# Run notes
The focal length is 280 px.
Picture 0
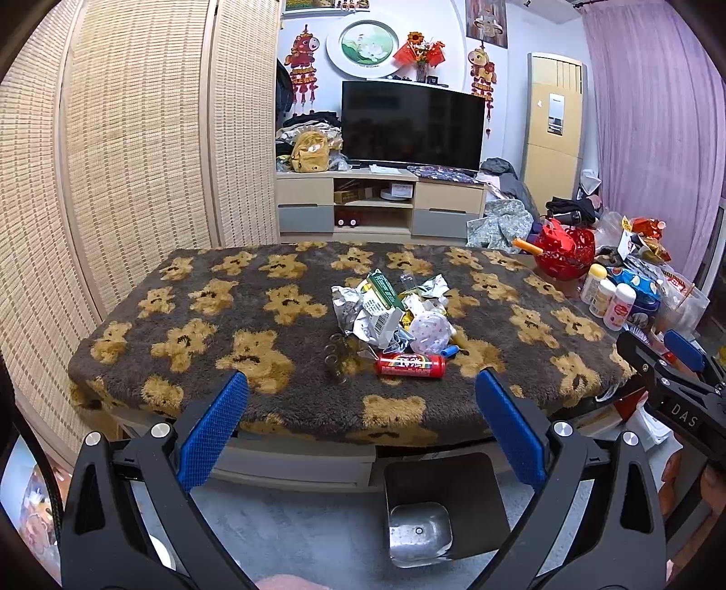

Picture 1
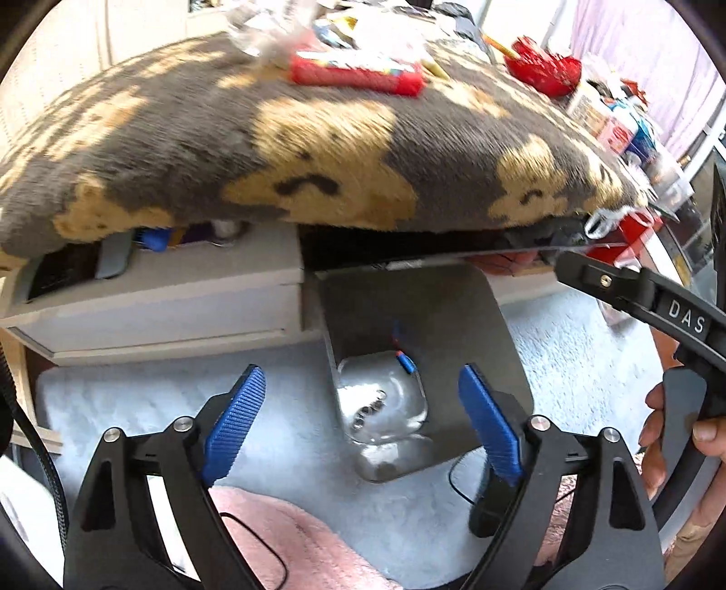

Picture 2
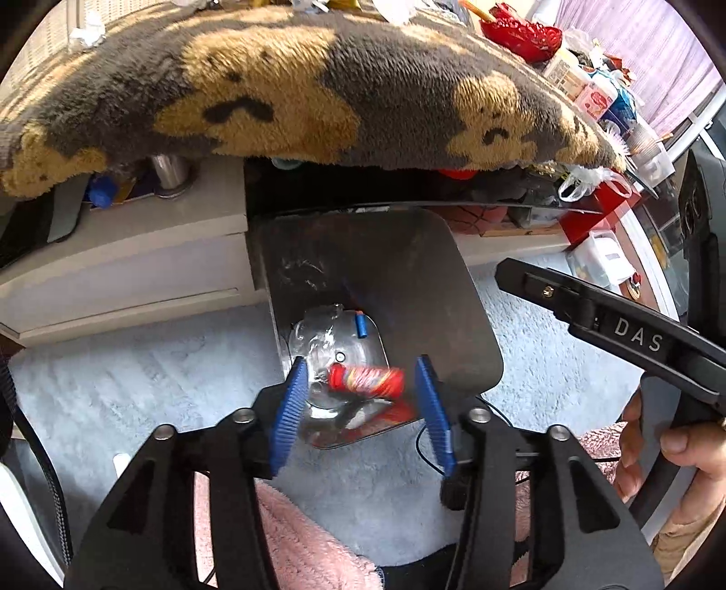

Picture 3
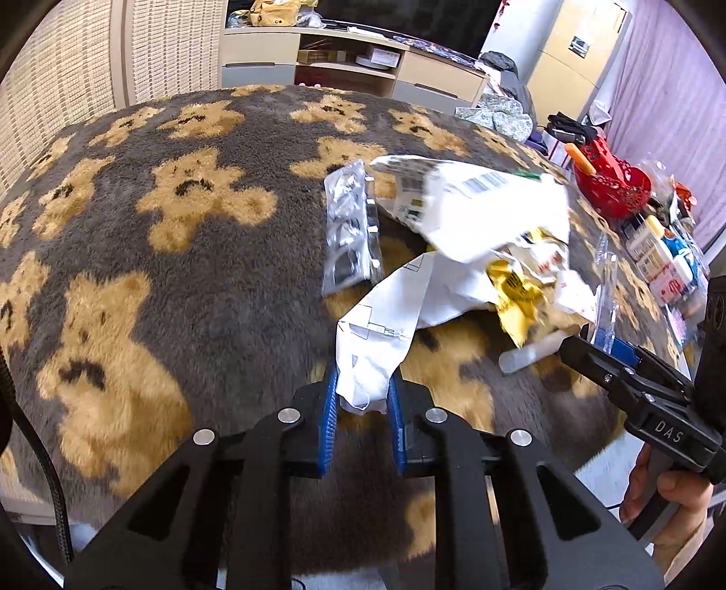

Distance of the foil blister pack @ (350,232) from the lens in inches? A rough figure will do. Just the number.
6
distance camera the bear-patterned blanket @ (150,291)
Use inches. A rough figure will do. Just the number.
5
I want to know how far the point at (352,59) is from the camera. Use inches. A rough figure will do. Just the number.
44
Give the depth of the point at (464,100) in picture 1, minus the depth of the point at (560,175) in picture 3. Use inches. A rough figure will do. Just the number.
-10
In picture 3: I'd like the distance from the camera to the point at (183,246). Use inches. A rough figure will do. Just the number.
6
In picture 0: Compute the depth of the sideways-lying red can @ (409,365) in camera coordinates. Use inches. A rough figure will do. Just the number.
14
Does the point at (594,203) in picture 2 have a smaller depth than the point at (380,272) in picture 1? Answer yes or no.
No.
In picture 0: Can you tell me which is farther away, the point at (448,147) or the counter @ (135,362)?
point at (448,147)
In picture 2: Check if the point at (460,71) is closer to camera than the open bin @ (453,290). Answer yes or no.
Yes.
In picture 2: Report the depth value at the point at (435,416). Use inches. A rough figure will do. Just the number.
3
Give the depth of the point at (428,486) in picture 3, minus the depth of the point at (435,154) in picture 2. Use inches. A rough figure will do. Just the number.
-4
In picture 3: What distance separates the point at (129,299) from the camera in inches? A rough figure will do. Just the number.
5
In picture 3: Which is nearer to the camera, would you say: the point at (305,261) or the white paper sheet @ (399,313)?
white paper sheet @ (399,313)
